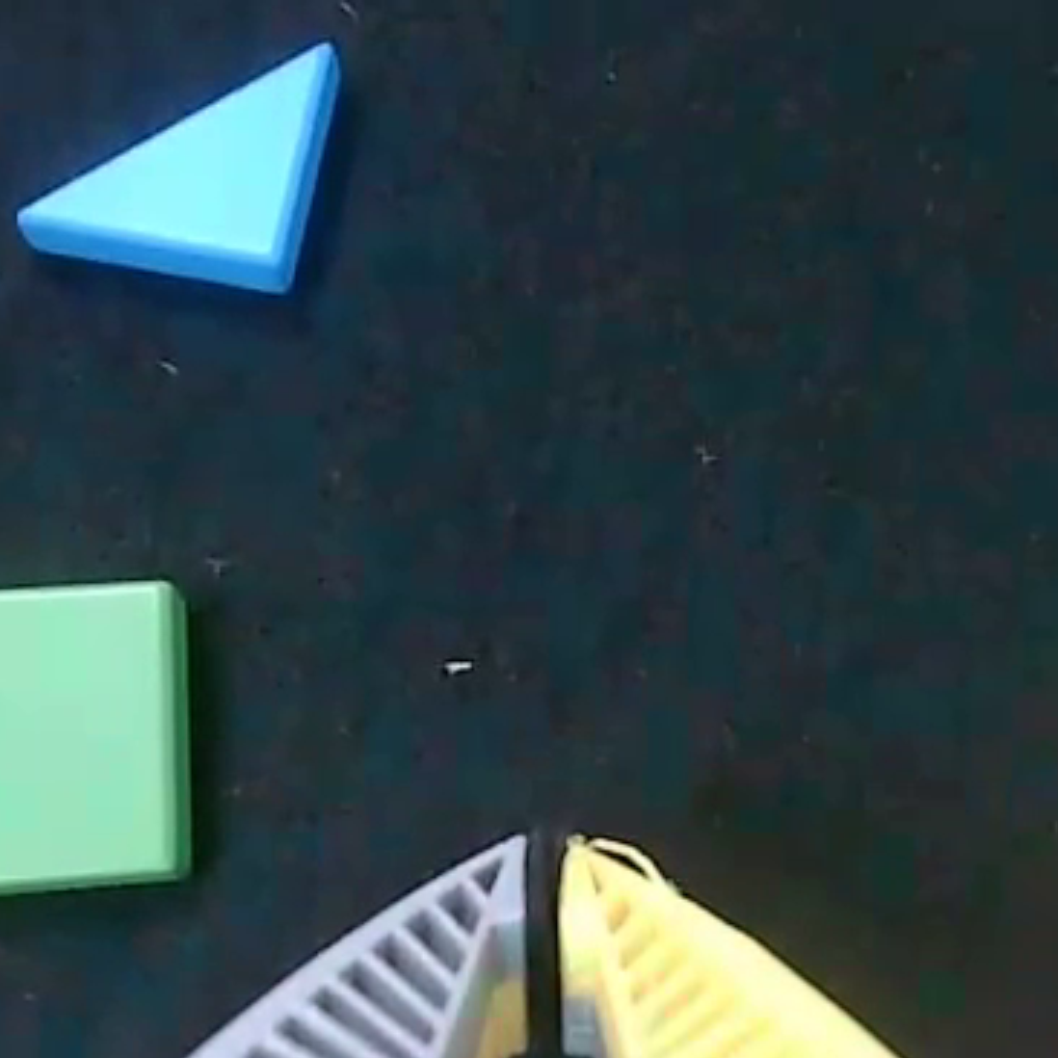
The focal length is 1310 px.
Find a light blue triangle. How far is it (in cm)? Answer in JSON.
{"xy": [195, 189], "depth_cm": 17.2}
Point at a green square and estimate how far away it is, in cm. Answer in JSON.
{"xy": [21, 738], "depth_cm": 15.2}
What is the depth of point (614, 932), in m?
0.12
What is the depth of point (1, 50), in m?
0.18
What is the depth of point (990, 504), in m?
0.17
